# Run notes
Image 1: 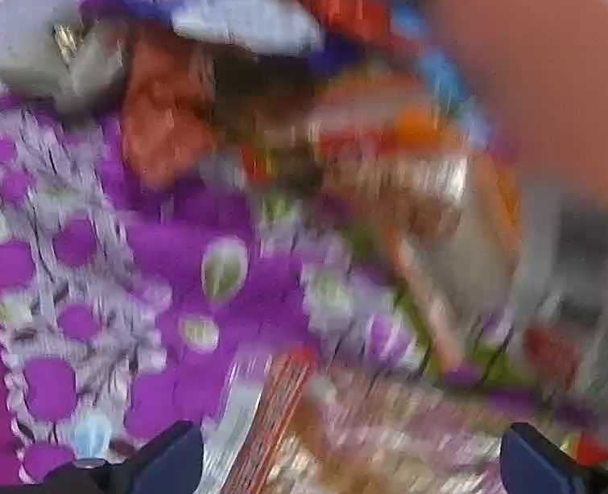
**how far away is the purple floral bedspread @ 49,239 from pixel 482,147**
0.235 metres

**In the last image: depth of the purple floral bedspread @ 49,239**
0.237 metres

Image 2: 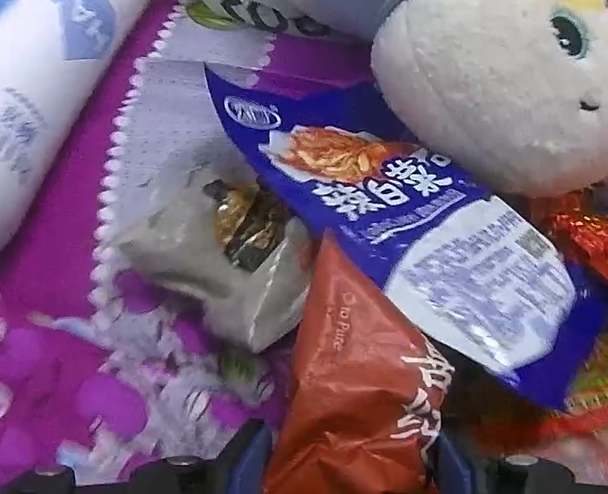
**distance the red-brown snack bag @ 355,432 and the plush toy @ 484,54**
0.167 metres

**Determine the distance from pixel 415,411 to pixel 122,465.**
0.086 metres

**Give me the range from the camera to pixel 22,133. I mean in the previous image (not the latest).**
0.263 metres

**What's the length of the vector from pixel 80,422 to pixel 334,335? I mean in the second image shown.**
0.083 metres

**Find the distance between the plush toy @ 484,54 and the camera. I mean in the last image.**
0.232 metres

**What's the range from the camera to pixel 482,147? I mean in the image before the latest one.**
0.332 metres

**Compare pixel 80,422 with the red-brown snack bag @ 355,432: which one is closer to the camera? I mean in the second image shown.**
The red-brown snack bag @ 355,432

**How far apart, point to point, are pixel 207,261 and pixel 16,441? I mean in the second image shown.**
0.088 metres

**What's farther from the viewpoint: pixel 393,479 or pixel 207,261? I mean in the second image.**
Pixel 207,261

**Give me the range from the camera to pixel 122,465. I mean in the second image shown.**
0.161 metres

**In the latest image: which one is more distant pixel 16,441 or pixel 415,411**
Pixel 16,441

